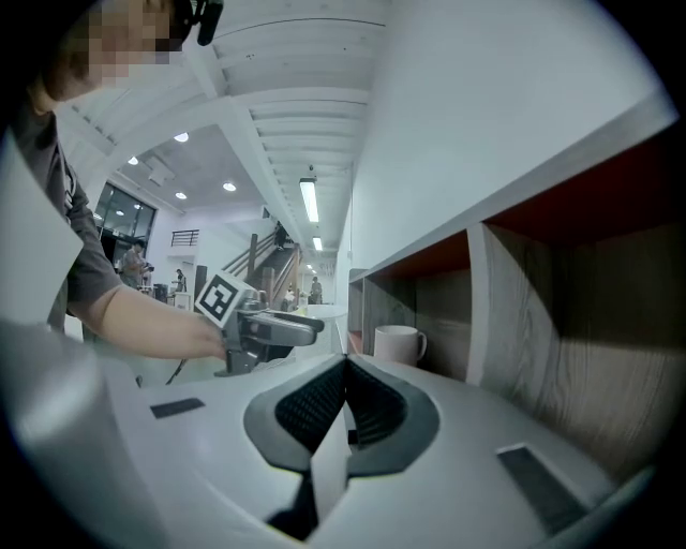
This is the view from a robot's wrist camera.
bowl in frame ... no
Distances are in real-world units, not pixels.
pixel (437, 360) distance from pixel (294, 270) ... 426.6cm
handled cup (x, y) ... (399, 344)
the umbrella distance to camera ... not in view
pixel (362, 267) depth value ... 115.2cm
